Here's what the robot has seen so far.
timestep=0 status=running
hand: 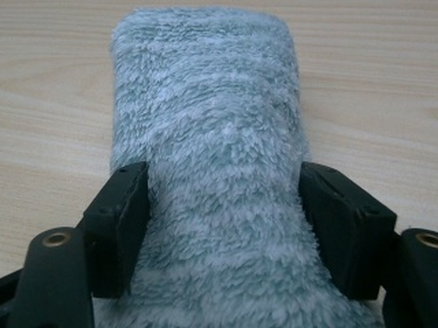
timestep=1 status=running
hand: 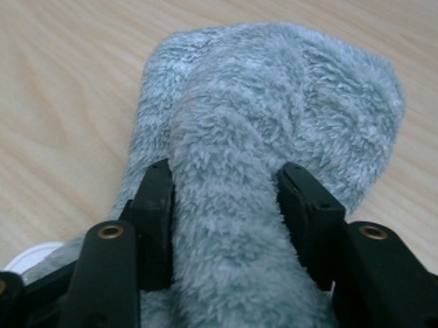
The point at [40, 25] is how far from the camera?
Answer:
approx. 6 inches
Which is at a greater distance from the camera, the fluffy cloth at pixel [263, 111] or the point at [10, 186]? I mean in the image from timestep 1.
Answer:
the point at [10, 186]
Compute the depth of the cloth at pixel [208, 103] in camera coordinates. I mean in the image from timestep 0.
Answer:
approx. 4 inches
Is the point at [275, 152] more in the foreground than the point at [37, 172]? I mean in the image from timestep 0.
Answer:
yes
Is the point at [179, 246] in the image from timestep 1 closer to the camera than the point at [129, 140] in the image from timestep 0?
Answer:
yes
